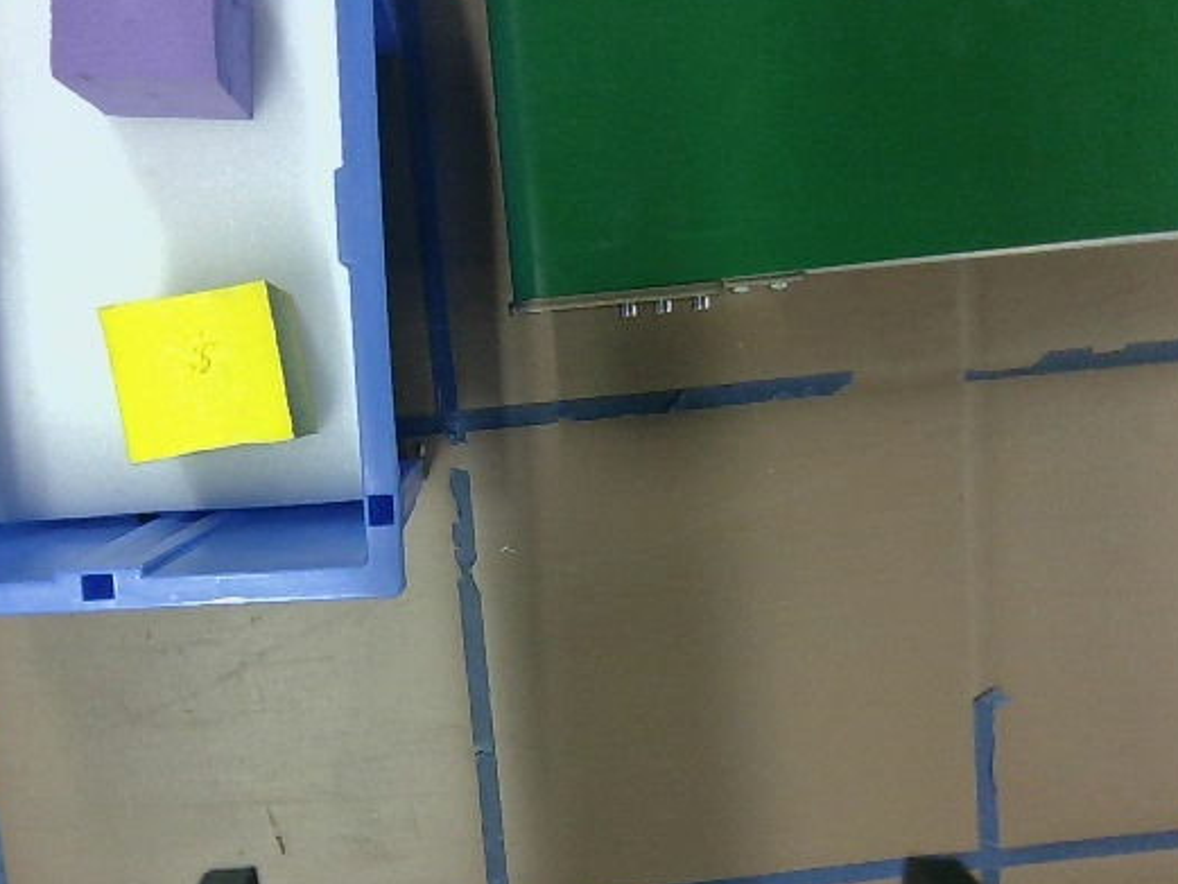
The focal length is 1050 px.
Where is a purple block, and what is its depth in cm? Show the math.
Pixel: (152, 41)
Edge pixels: (53, 44), (249, 44)
Size in pixels = 249 - 53 = 196 px
Physical size ~ 7.4 cm
Distance from the camera = focal length * physical size / size in pixels = 1050 * 7.4 / 196 = 39.6 cm
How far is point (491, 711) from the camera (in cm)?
50.0
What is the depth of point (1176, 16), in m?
0.39
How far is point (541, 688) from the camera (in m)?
0.50
